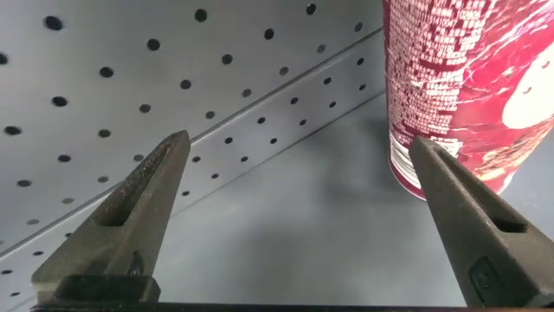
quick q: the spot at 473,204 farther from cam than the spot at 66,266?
Yes.
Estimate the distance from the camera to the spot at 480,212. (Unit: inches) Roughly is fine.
3 inches from the camera.
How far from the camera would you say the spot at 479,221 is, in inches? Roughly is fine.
Maybe 3 inches.
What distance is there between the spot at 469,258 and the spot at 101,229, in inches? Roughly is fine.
About 4 inches.
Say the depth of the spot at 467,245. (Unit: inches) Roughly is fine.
About 3 inches.
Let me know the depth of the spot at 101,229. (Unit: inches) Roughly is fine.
3 inches, roughly.
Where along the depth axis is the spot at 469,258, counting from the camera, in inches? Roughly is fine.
It's about 3 inches away.
